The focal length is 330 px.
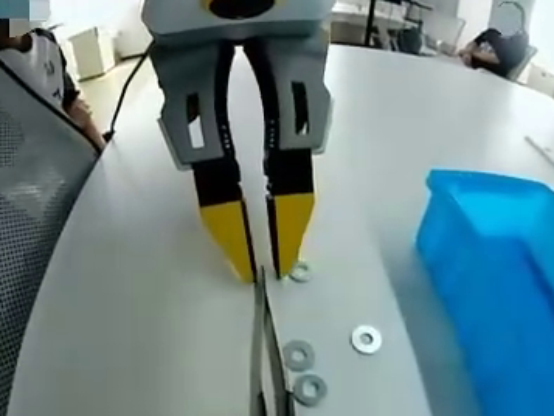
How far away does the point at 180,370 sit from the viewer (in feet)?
0.44

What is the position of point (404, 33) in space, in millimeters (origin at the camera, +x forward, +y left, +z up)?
(2097, -922, 1367)

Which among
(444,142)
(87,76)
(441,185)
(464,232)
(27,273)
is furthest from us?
(87,76)

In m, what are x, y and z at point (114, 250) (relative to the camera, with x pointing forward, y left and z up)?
(0.196, 0.107, -0.024)

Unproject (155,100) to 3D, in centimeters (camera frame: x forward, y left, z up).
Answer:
(41.9, 16.5, 15.6)

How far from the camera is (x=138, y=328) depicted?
0.498 feet

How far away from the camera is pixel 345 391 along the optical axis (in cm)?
12.8

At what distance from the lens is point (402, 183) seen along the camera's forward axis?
0.853 ft

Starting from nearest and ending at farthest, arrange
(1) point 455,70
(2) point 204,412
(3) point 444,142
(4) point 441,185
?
(2) point 204,412, (4) point 441,185, (3) point 444,142, (1) point 455,70

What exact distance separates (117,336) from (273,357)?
0.08m

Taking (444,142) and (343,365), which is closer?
(343,365)

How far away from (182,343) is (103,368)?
4.4cm

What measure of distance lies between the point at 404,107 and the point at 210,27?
35.5 cm

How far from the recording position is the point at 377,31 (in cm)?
206.4

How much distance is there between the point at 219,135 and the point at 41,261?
0.18 meters

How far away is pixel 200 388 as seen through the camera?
0.422ft

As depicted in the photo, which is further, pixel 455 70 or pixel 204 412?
pixel 455 70

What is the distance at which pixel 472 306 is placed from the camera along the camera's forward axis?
0.14m

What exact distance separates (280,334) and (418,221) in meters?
0.14

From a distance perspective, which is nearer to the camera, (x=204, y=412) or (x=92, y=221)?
(x=204, y=412)

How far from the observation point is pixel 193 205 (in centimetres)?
23.1

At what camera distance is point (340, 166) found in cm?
27.5

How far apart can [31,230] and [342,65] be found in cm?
54.8
